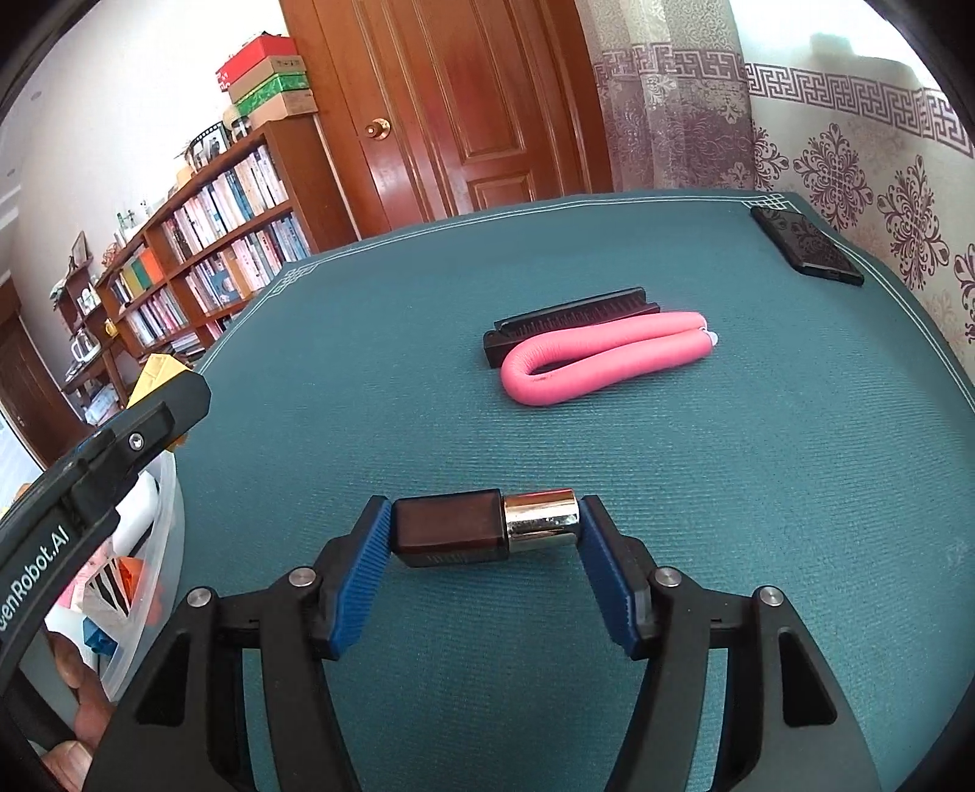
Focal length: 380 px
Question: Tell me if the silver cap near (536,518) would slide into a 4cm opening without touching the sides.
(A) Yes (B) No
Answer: (A) Yes

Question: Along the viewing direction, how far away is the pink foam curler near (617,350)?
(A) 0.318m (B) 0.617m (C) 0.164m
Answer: (C) 0.164m

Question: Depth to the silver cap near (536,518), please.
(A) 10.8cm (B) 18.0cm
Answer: (A) 10.8cm

